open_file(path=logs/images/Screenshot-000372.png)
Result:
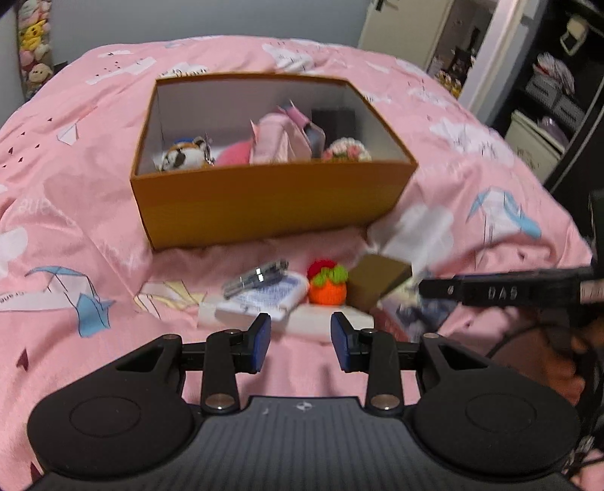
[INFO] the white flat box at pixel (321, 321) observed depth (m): 0.244
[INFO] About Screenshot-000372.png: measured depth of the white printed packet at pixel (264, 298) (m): 0.238
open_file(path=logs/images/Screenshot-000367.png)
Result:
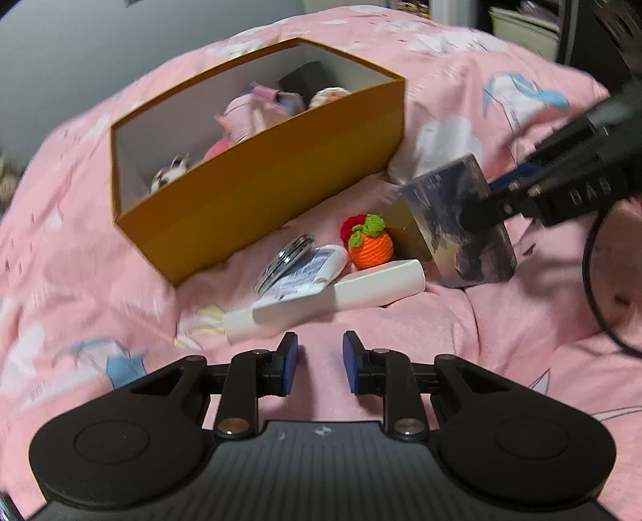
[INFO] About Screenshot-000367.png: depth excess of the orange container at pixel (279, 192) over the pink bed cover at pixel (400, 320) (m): 0.089
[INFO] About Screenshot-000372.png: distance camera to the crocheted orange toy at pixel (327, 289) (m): 0.295
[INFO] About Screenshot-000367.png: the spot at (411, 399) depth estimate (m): 0.071
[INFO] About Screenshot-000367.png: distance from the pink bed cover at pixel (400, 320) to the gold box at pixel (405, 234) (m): 0.098
